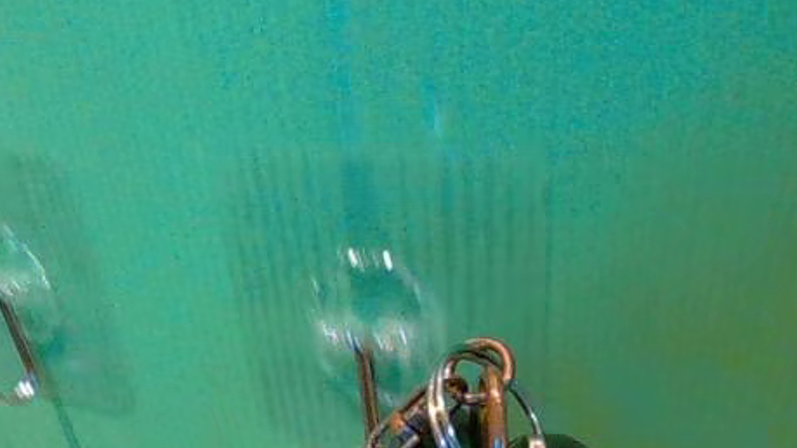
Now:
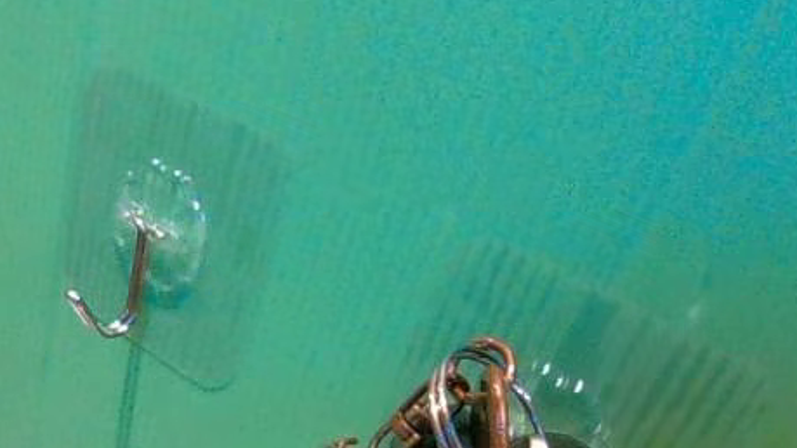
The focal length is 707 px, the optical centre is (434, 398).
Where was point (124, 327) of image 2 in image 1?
[30, 389]
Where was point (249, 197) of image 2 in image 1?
[54, 218]
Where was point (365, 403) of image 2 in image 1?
[233, 364]
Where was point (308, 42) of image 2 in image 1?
[13, 45]
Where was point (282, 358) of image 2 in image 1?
[155, 355]
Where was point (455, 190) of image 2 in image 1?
[189, 119]
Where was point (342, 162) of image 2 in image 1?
[98, 144]
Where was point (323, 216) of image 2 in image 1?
[112, 204]
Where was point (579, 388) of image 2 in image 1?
[383, 258]
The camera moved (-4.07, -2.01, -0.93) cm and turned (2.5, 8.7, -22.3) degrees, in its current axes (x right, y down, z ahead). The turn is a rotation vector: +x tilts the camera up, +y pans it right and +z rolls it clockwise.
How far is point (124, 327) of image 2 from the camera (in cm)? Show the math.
Match in image 1: (30, 389)
Lens distortion: small
Corrected for the turn = (30, 389) rotated by (-2.5, -8.7, 22.3) degrees = (-90, 230)
Shift in x = -90 − 124 = -214 px
Pixels from centre = -90 − 434 = -524 px
Depth = (focal length × move right − pixels from centre × move ahead) ÷ shift = (707 × (-4.07) − (-524) × (-0.93)) ÷ (-214) = (-2877.49 − 487.32) ÷ (-214) = -3364.81 ÷ (-214) = 15.7 cm
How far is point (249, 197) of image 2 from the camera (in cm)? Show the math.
Match in image 1: (54, 218)
Lens distortion: small
Corrected for the turn = (54, 218) rotated by (-2.5, -8.7, 22.3) degrees = (15, 74)
Shift in x = 15 − 249 = -234 px
Pixels from centre = 15 − 434 = -419 px
Depth = (focal length × move right − pixels from centre × move ahead) ÷ shift = (707 × (-4.07) − (-419) × (-0.93)) ÷ (-234) = (-2877.49 − 389.67) ÷ (-234) = -3267.16 ÷ (-234) = 14.0 cm
